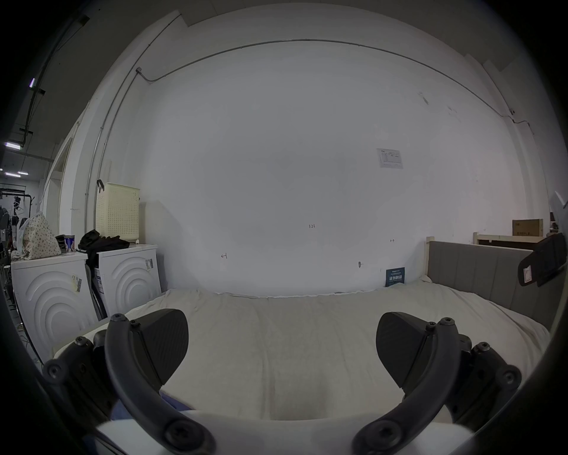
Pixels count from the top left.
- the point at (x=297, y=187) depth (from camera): 45 inches
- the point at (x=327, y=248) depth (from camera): 44 inches
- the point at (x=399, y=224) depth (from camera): 43 inches
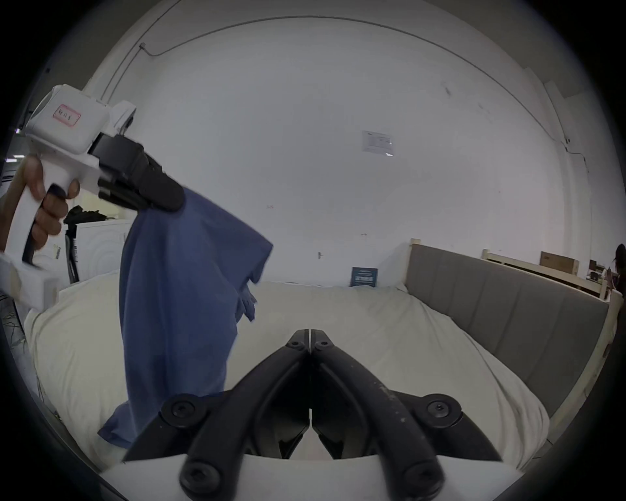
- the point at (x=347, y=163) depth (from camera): 43 inches
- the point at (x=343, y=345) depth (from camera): 21 inches
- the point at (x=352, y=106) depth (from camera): 40 inches
